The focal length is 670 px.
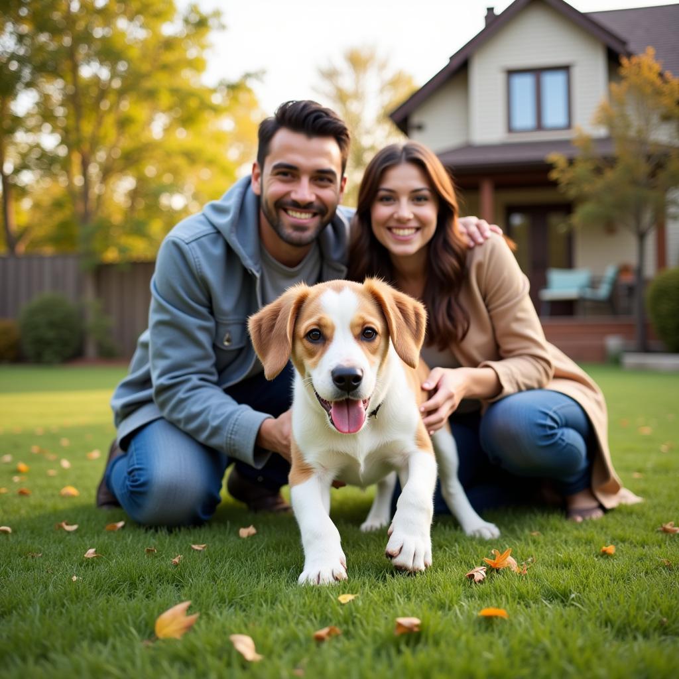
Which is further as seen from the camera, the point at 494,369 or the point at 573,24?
the point at 573,24

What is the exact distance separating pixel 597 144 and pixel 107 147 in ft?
50.3

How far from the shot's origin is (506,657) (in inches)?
73.7

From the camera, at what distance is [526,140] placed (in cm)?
1823

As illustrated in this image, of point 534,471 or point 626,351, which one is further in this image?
point 626,351

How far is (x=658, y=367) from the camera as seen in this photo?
13.3 meters

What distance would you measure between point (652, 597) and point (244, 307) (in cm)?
272

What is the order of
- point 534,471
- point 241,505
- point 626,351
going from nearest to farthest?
point 534,471
point 241,505
point 626,351

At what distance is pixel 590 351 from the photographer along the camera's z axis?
16016mm

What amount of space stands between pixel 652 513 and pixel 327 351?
2.19 m

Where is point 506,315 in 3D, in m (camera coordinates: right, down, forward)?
(0.99, -0.14, 3.93)

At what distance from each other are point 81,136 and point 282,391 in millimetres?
19535

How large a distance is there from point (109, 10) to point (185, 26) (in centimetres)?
235

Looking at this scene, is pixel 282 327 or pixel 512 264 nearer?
pixel 282 327

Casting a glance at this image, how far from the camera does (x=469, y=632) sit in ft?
6.68

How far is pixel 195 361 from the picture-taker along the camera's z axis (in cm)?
390

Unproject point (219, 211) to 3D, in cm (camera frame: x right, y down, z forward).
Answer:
(-76, -81, 419)

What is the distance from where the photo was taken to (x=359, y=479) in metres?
3.18

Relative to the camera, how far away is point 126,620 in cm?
224

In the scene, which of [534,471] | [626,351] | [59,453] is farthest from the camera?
[626,351]

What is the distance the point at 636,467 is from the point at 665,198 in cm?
1207

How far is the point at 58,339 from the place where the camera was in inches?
758

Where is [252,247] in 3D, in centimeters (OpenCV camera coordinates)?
(-53, -56, 404)
